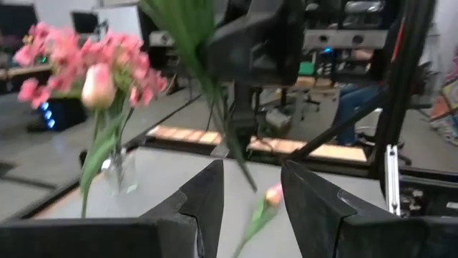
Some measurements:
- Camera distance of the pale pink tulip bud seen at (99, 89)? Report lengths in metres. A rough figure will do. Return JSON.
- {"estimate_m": 0.25}
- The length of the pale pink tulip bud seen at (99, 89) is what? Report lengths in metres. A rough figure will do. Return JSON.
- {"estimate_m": 0.05}
